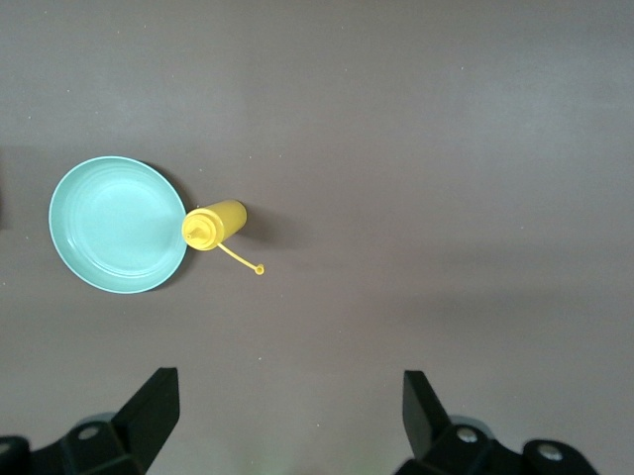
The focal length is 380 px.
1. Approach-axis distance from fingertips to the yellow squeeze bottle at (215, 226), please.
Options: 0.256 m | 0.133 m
0.256 m
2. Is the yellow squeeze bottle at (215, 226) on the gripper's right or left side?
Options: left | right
left
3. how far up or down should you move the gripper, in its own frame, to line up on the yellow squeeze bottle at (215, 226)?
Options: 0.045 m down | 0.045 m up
0.045 m up
